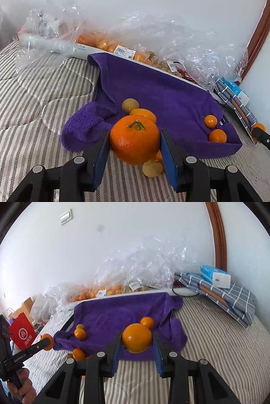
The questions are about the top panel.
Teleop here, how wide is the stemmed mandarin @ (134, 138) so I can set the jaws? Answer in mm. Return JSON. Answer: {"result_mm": 40}
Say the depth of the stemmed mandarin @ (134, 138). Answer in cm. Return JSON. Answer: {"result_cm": 10.3}
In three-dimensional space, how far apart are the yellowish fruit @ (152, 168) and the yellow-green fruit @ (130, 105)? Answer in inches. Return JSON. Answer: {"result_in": 4.1}
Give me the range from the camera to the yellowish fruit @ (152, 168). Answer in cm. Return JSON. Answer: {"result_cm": 15.7}
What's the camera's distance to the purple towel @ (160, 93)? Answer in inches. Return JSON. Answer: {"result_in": 13.1}
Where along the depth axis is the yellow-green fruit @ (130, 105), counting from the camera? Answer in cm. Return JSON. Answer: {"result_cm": 22.6}
